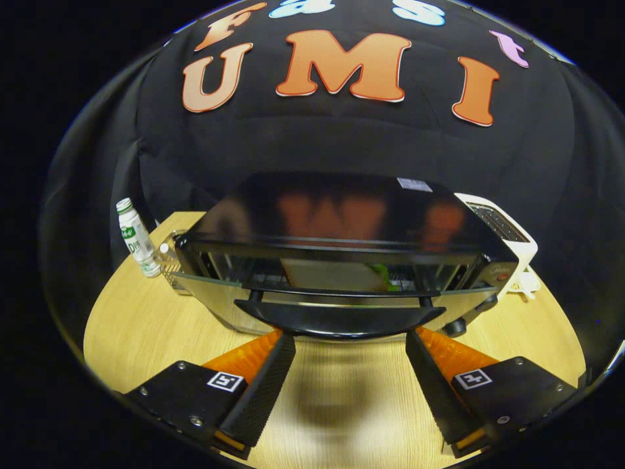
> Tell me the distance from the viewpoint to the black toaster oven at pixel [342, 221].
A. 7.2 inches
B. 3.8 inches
A
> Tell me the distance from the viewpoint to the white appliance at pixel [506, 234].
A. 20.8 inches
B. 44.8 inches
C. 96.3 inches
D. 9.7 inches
D
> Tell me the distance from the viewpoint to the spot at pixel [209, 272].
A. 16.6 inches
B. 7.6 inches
B
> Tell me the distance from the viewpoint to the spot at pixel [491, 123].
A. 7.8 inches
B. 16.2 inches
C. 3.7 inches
B
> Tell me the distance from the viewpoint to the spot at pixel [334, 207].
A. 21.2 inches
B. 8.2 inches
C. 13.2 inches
B
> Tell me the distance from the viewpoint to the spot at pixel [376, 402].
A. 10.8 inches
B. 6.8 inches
B
